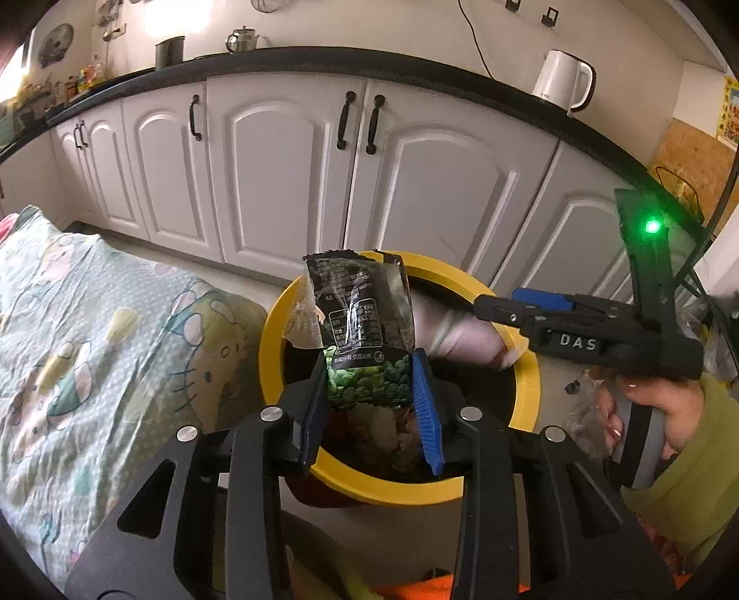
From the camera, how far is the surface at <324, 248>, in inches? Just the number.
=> 28.8
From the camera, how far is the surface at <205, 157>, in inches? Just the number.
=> 23.4
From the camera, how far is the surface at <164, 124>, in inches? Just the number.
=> 20.8
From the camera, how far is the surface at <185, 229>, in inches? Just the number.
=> 31.1
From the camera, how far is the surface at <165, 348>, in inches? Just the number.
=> 6.0
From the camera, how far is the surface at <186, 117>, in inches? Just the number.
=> 20.2
